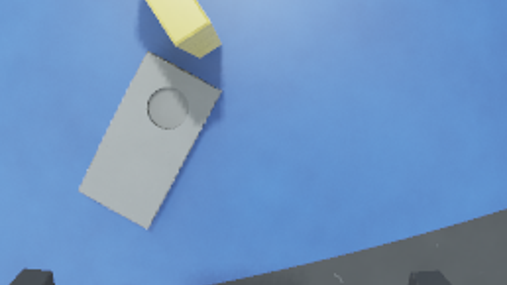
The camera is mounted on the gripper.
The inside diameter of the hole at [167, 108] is 2 centimetres.
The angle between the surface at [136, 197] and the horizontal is 0°.
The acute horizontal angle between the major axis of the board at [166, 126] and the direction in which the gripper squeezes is 62°.
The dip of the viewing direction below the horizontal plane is 82°.
